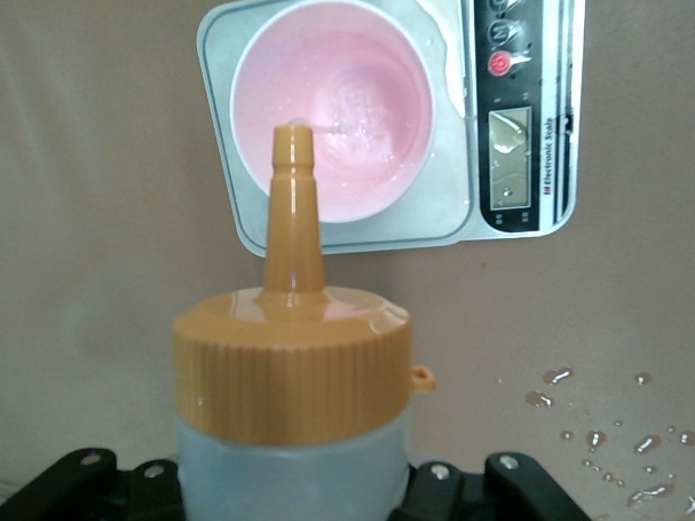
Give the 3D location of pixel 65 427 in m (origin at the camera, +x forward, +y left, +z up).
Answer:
(0.435, 0.283, -0.168)

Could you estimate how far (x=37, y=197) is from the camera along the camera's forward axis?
0.34 meters

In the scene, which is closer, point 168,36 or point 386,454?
point 386,454

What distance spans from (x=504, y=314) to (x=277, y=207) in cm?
21.7

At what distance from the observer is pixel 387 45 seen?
0.22m

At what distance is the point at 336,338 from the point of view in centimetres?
8.2

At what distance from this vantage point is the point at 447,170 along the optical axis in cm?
23.9

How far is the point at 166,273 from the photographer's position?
0.34m

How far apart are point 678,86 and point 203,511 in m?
0.29

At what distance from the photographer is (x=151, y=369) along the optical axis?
38.2cm

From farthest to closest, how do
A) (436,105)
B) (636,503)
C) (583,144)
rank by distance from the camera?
(636,503), (583,144), (436,105)

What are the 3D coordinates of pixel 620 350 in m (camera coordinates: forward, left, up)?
(0.291, -0.180, -0.060)

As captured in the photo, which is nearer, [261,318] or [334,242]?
[261,318]

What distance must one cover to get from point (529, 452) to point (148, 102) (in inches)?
14.69

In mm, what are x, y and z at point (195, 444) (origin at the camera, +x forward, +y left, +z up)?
(77, 27, -32)

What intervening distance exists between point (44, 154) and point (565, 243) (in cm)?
37.3

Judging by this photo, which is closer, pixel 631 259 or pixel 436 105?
pixel 436 105

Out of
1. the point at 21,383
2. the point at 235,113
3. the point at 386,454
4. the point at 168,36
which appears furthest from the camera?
the point at 21,383

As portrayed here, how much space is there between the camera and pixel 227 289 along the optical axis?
1.107 ft

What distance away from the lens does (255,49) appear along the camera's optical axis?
173 millimetres

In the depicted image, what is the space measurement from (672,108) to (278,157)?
216 millimetres

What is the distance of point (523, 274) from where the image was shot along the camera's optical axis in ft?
0.94

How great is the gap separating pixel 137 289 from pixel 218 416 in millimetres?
317
